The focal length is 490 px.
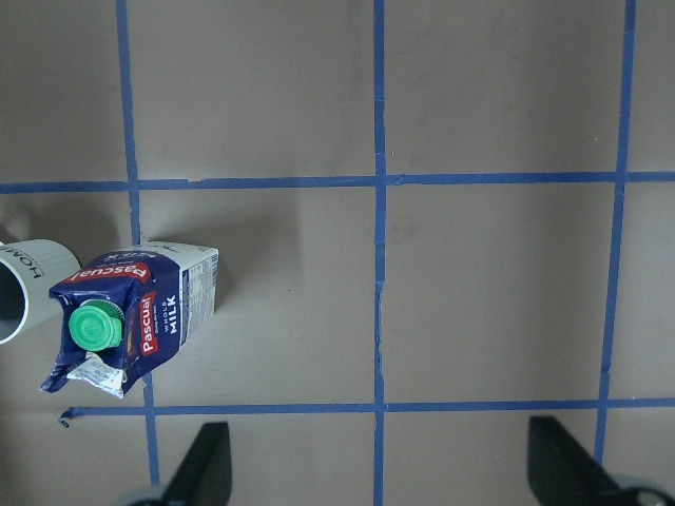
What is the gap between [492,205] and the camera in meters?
0.49

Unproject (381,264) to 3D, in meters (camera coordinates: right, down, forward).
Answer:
(0.038, 0.015, 0.496)

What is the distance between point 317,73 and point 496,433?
418 mm

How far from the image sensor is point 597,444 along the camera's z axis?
529mm

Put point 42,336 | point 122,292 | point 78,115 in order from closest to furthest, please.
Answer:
point 122,292, point 78,115, point 42,336

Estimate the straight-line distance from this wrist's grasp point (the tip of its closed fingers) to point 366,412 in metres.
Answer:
0.38

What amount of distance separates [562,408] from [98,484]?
0.51 meters

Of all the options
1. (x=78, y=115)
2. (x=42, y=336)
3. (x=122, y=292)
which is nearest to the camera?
(x=122, y=292)

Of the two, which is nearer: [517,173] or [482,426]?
[517,173]

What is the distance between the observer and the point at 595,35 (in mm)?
461

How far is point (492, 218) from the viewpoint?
489mm

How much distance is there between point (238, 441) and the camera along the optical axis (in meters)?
0.53

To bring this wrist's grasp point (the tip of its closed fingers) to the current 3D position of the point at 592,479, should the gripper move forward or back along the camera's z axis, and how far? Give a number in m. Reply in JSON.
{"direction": "back", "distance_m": 0.049}

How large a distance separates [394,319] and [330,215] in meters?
0.13

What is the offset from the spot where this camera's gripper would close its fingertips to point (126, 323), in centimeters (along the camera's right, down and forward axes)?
(-14.9, -1.3, 15.0)

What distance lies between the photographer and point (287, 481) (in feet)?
1.75

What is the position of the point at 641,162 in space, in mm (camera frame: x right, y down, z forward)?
(295, -86, 480)

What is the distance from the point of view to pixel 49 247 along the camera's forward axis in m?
0.47

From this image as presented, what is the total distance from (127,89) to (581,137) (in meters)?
0.44

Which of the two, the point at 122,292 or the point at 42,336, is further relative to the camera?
the point at 42,336

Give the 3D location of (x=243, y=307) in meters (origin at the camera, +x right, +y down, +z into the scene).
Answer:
(-0.104, 0.059, 0.502)

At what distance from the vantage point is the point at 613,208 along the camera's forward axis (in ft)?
1.60

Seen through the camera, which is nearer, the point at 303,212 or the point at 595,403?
the point at 303,212

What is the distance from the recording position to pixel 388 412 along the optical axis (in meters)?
0.52

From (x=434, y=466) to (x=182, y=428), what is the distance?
10.83 inches

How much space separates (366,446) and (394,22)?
0.43 metres

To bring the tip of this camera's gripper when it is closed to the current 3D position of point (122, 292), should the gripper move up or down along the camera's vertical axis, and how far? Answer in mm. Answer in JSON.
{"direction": "up", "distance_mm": 32}
